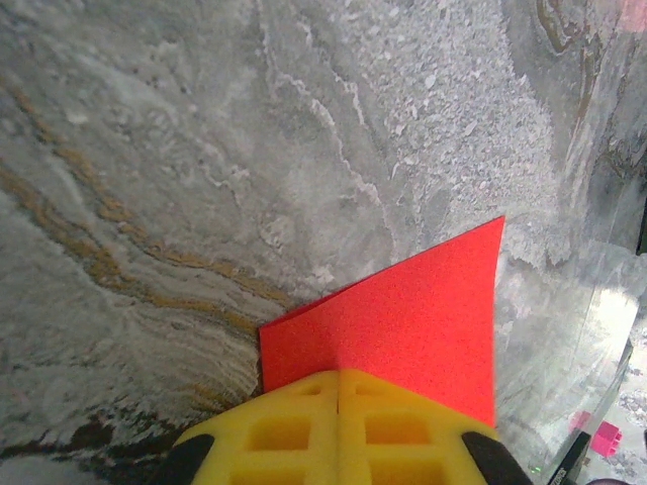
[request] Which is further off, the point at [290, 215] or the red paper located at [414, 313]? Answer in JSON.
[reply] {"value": "red paper located at [414, 313]"}
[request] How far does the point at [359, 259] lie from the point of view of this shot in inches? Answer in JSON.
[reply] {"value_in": 3.4}
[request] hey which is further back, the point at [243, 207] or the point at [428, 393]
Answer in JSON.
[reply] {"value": "point at [428, 393]"}
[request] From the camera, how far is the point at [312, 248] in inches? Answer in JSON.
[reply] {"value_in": 3.0}
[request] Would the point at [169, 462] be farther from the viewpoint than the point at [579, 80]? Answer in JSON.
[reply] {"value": false}
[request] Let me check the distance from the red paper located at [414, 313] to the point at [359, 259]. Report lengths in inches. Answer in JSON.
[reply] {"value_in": 1.2}
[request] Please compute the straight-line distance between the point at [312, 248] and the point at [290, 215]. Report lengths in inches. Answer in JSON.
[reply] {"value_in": 0.4}
